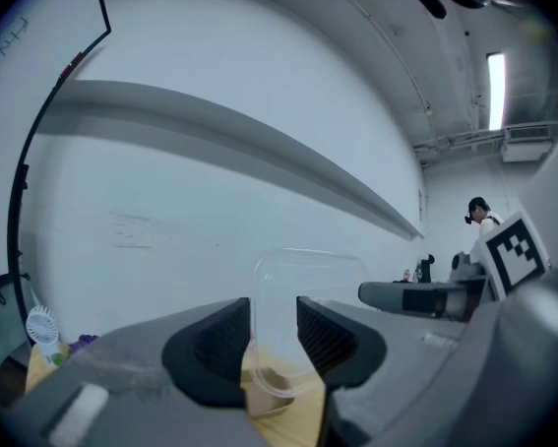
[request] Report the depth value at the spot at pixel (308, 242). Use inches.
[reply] Around 31.0 in.
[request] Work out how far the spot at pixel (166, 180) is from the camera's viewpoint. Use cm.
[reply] About 43.9 cm from the camera.
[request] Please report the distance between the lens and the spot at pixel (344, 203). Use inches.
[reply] The spot at pixel (344, 203) sits about 38.4 in away.
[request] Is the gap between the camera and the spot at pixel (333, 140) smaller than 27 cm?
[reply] no
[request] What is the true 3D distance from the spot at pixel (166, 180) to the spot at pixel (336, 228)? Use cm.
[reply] Just about 91.9 cm.
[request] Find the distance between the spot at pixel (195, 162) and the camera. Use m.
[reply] 0.491 m, roughly.
